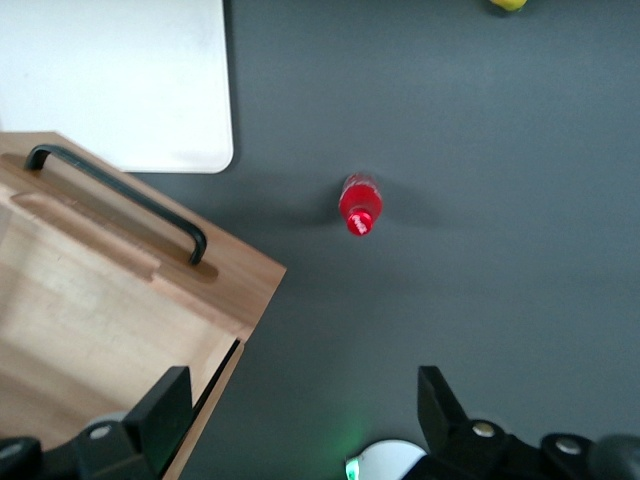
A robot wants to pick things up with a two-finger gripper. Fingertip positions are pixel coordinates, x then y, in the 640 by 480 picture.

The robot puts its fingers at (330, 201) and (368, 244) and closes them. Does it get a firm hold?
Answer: Yes

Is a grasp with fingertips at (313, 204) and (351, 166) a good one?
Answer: No

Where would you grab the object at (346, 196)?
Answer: [[333, 216], [387, 204]]

